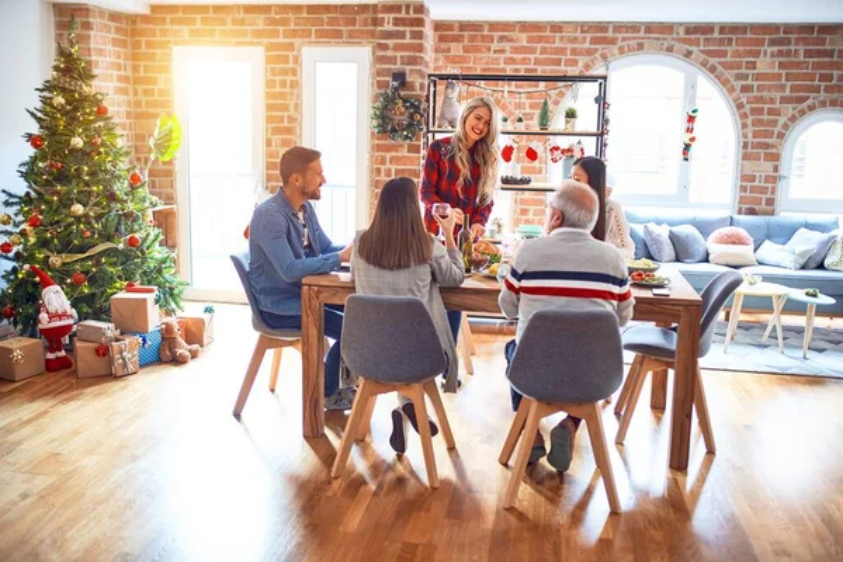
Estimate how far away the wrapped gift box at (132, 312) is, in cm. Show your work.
Edges: (110, 312), (159, 312)
True size: about 29.5 cm
Size in pixels = 159 - 110 = 49 px
Focal length: about 840 px
Distance = focal length * true size / size in pixels = 840 * 29.5 / 49 = 505.7 cm
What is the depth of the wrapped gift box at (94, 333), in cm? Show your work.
Edges: (76, 329), (118, 334)
True size: about 24.9 cm
Size in pixels = sqrt((118 - 76)^2 + (334 - 329)^2) = 42 px
Distance = focal length * true size / size in pixels = 840 * 24.9 / 42 = 498.0 cm
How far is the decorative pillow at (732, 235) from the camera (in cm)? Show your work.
Edges: (708, 237), (753, 239)
True size: about 36.7 cm
Size in pixels = sqrt((753 - 708)^2 + (239 - 237)^2) = 45 px
Distance = focal length * true size / size in pixels = 840 * 36.7 / 45 = 685.1 cm
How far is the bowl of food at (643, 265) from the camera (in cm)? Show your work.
Edges: (627, 266), (659, 264)
True size: about 15.0 cm
Size in pixels = sqrt((659 - 627)^2 + (266 - 264)^2) = 32 px
Distance = focal length * true size / size in pixels = 840 * 15.0 / 32 = 393.8 cm
